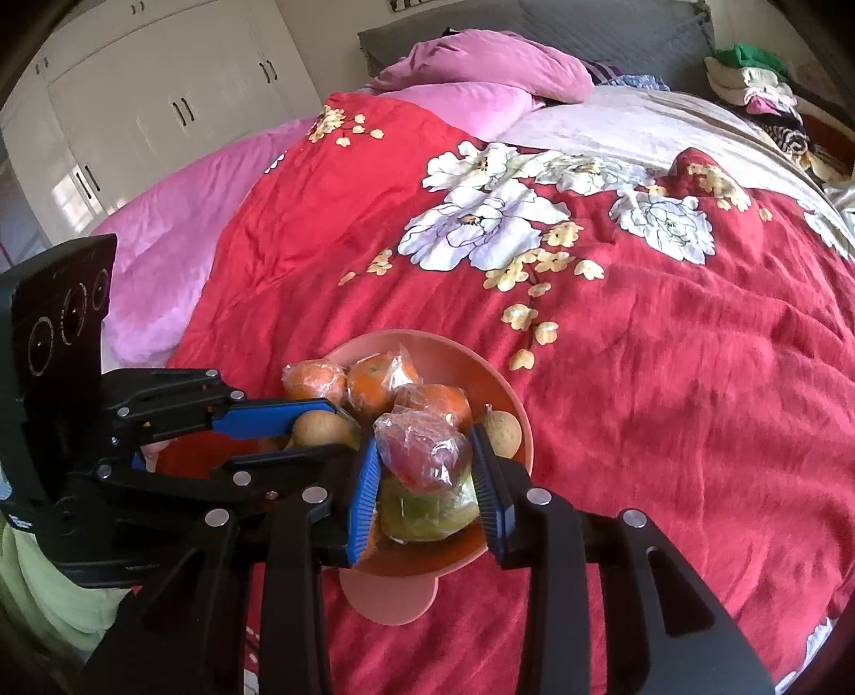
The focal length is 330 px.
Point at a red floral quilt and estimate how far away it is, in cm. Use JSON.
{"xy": [669, 322], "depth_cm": 15.9}
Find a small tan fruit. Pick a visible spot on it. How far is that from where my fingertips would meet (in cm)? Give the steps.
Where the fingertips would meet: pixel (426, 443), depth ≈ 12.9 cm
Small tan fruit: pixel (503, 428), depth ≈ 13.6 cm
Forward = object depth - fingertip depth = 13.6 - 12.9 = 0.7 cm
Right of the fingertips ≈ 3.3 cm
Down from the fingertips ≈ -0.4 cm
Total distance = √(forward² + right² + down²) = √(0.7² + 3.3² + (-0.4)²) = 3.4 cm
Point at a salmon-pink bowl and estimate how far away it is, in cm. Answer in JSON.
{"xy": [393, 585], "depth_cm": 11.6}
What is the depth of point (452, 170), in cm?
39.8
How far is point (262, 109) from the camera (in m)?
1.723
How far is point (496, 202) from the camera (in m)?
0.297
